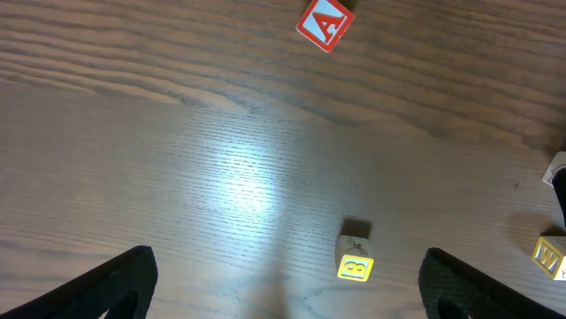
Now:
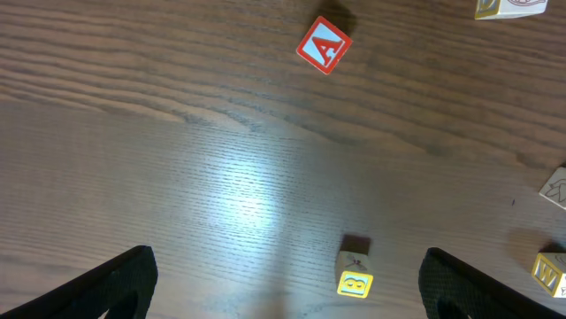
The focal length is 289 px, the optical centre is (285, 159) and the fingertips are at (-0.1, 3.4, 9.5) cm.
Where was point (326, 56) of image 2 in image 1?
[327, 32]
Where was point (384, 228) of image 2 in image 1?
[385, 212]
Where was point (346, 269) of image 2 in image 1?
[346, 253]
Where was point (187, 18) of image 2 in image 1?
out of view
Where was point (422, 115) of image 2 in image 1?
[425, 96]
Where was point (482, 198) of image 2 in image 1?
[485, 182]
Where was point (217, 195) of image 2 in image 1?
[216, 179]
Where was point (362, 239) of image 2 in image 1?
[362, 223]
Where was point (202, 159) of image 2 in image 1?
[200, 142]
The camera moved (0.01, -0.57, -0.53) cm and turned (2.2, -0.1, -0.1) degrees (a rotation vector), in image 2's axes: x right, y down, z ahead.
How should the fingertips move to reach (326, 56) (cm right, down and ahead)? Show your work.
In image 1: (327, 32)
Lens distortion: small
With the camera's turn undone = (327, 32) rotated by (-2.2, 0.1, 0.1) degrees = (327, 45)
Shift in y = 45 - 56 = -11 px
Pixels from centre = 45 - 159 = -114 px
Depth = (focal length * move down - pixels from centre * move ahead) / shift = (289 * (-0.57) - (-114) * (-0.53)) / (-11) = (-164.73 - 60.42) / (-11) = -225.15 / (-11) = 20.5 cm
Right of the camera = (x - centre x) * depth / focal length = (326 - 285) * 20.5 / 289 = 2.9 cm
Down from the camera = (y - centre y) * depth / focal length = (56 - 159) * 20.5 / 289 = -7.3 cm
Offset = (right, down, depth) - fingertips = (2.9, -7.3, 20.5) - (-0.1, 3.4, 9.5) = (3.0, -10.7, 11.0) cm
Between the fingers? no
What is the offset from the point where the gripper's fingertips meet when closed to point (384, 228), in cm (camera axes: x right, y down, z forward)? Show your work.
In image 1: (385, 212)
Lens distortion: small
With the camera's turn undone = (385, 212) rotated by (-2.2, 0.1, 0.1) degrees = (386, 224)
Shift in y = 224 - 228 = -4 px, too small to triangulate
Estimated depth ≈ 28.8 cm
Right of the camera = (x - centre x) * depth / focal length = (384 - 285) * 28.8 / 289 = 9.9 cm
Down from the camera = (y - centre y) * depth / focal length = (228 - 159) * 28.8 / 289 = 6.9 cm
Offset = (right, down, depth) - fingertips = (9.9, 6.9, 28.8) - (-0.1, 3.4, 9.5) = (10.0, 3.5, 19.3) cm
Between the fingers? no
